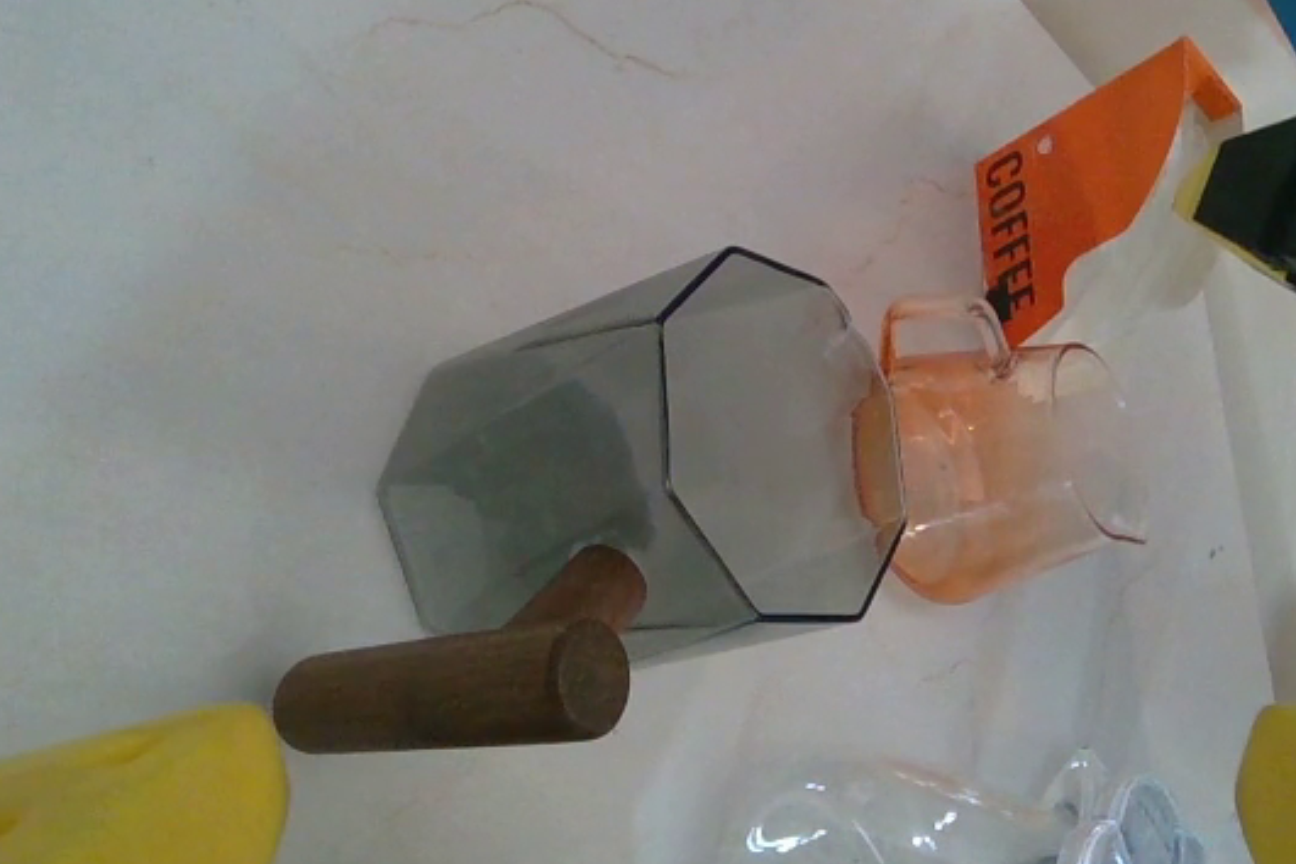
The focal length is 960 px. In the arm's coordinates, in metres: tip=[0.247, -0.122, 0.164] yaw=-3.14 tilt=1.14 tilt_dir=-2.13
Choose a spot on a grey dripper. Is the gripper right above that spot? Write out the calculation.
Grey dripper: pixel (650, 447)
Where the gripper would land: (180, 793)
Gap right in the image ≈ 0.036 m
Gap up in the image ≈ 0.058 m
Image right, in the arm's axes = (cos(yaw), sin(yaw)) = (cos(-3.14), sin(-3.14)) = (-1.000, -0.002)
Image up, in the arm's axes = (-sin(yaw), cos(yaw)) = (0.002, -1.000)
Move = gap right × image right + gap up × image up = 0.036 × (-1.000, -0.002) + 0.058 × (0.002, -1.000) = (-0.036, -0.058) m
Target = tip + move = (0.247, -0.122) + (-0.036, -0.058) = (0.211, -0.180) m
Length of the move = √((-0.036)² + (-0.058)²) = 0.068 m
Lined up (within 0.02 m)? 0.068 ≥ 0.02, so no
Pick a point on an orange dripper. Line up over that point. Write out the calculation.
Orange dripper: pixel (989, 457)
Where the gripper would land: (180, 793)
Gap right in the image ≈ 0.226 m
Gap up in the image ≈ 0.117 m
Image right, in the arm's axes = (cos(yaw), sin(yaw)) = (cos(-3.14), sin(-3.14)) = (-1.000, -0.002)
Image up, in the arm's axes = (-sin(yaw), cos(yaw)) = (0.002, -1.000)
Move = gap right × image right + gap up × image up = 0.226 × (-1.000, -0.002) + 0.117 × (0.002, -1.000) = (-0.226, -0.117) m
Target = tip + move = (0.247, -0.122) + (-0.226, -0.117) = (0.021, -0.239) m
Length of the move = √((-0.226)² + (-0.117)²) = 0.254 m
Lined up already (within 0.02 m)? 0.254 ≥ 0.02, so no
